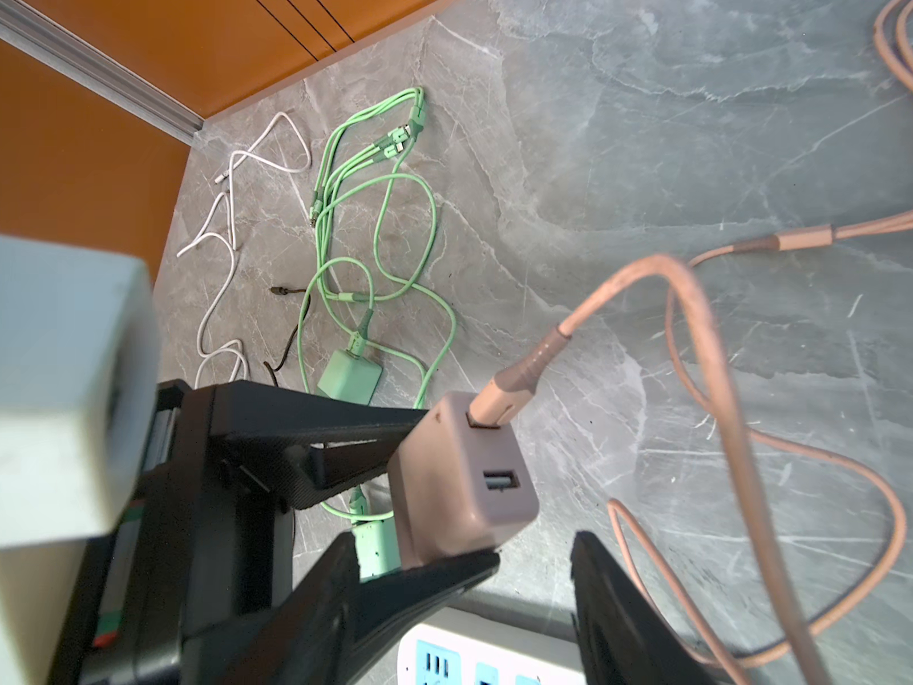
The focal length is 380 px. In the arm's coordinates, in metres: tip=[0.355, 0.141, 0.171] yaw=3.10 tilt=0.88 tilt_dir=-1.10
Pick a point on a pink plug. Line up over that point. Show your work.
Pink plug: pixel (463, 482)
Spot straight below the gripper: (480, 547)
Error right in the picture ≈ -0.004 m
Error up in the picture ≈ 0.015 m
Picture right, in the arm's axes = (cos(yaw), sin(yaw)) = (cos(3.10), sin(3.10)) = (-0.999, 0.042)
Picture up, in the arm's axes = (-sin(yaw), cos(yaw)) = (-0.042, -0.999)
Move = error right × picture right + error up × picture up = -0.004 × (-0.999, 0.042) + 0.015 × (-0.042, -0.999) = (0.003, -0.015) m
Goal = tip + move = (0.355, 0.141) + (0.003, -0.015) = (0.358, 0.126) m
Length of the move = √(0.003² + (-0.015)²) = 0.015 m
Lined up before moving (within 0.02 m)? 0.015 < 0.02, so yes
